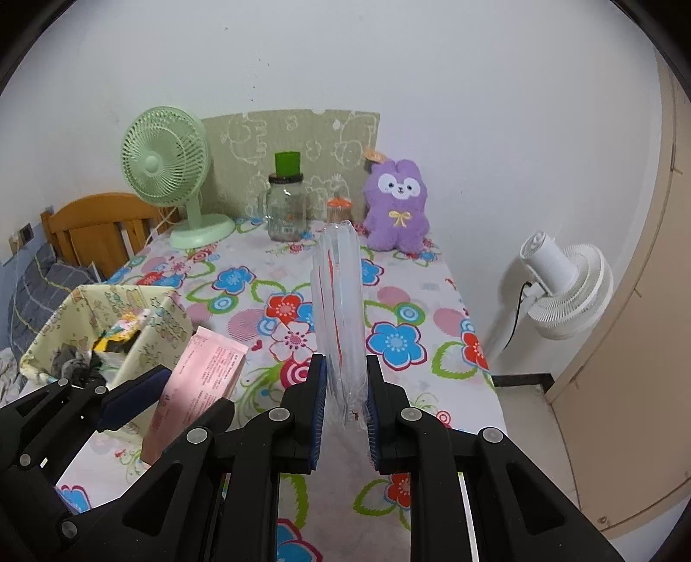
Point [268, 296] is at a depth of 39.8 cm.
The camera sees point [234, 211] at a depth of 65.8 cm.
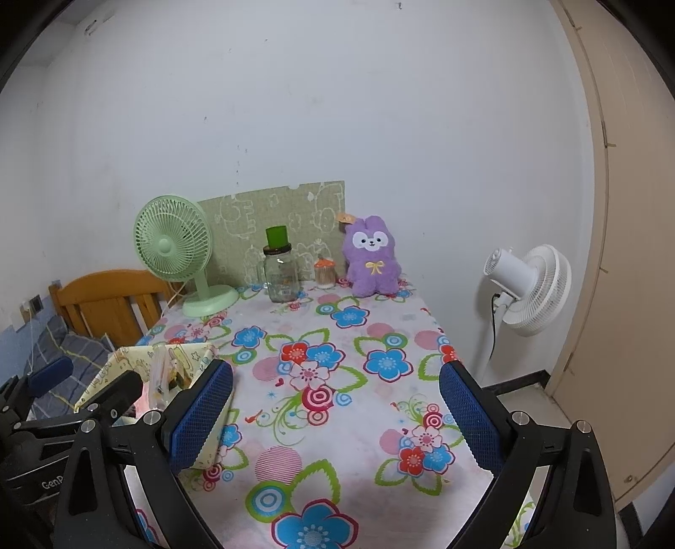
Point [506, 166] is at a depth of 63.9 cm.
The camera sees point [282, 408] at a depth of 33.9 cm.
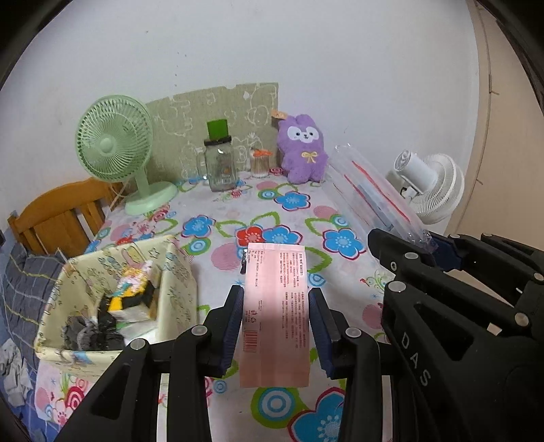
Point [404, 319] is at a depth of 5.3 cm.
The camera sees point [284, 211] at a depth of 44.3 cm.
